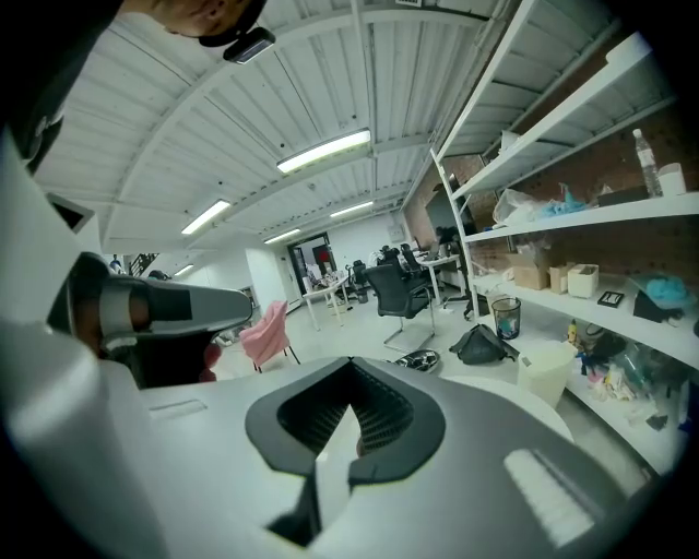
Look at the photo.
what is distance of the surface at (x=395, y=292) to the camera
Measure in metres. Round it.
1.6
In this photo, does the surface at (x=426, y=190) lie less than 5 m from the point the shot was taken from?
Yes
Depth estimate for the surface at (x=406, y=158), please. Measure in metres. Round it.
2.6
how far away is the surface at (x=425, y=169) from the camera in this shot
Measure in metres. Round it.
2.5
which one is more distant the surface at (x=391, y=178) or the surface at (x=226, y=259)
surface at (x=226, y=259)
